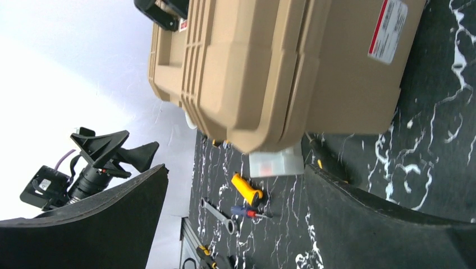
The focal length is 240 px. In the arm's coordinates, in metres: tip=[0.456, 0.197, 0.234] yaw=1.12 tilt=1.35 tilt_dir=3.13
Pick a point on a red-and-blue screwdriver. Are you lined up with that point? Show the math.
Red-and-blue screwdriver: at (248, 213)
Where the gripper would land if it went straight down: (419, 174)
Offset right in the image ≈ -0.330 m
Offset up in the image ≈ -0.065 m
Image right, in the arm's axes = (cos(yaw), sin(yaw)) = (cos(1.12), sin(1.12)) = (0.436, 0.900)
Image up, in the arm's axes = (-sin(yaw), cos(yaw)) = (-0.900, 0.436)
Move = offset right × image right + offset up × image up = -0.330 × (0.436, 0.900) + (-0.065) × (-0.900, 0.436) = (-0.085, -0.325) m
New position = tip + move = (0.456, 0.197) + (-0.085, -0.325) = (0.371, -0.128) m
Length of the move = √((-0.085)² + (-0.325)²) = 0.336 m
Lined up (within 0.02 m)? 0.336 ≥ 0.02, so no
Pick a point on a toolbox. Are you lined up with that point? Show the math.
Toolbox: at (277, 69)
Where the gripper would land if it went straight down: (419, 174)
Offset right in the image ≈ 0.013 m (measured parallel to the ground, though from here the point appears left of the landing spot)
Offset up in the image ≈ 0.064 m
Image right, in the arm's axes = (cos(yaw), sin(yaw)) = (cos(1.12), sin(1.12)) = (0.436, 0.900)
Image up, in the arm's axes = (-sin(yaw), cos(yaw)) = (-0.900, 0.436)
Move = offset right × image right + offset up × image up = 0.013 × (0.436, 0.900) + 0.064 × (-0.900, 0.436) = (-0.052, 0.040) m
New position = tip + move = (0.456, 0.197) + (-0.052, 0.040) = (0.404, 0.237) m
Length of the move = √((-0.052)² + 0.040²) = 0.066 m
Lined up (within 0.02 m)? 0.066 ≥ 0.02, so no
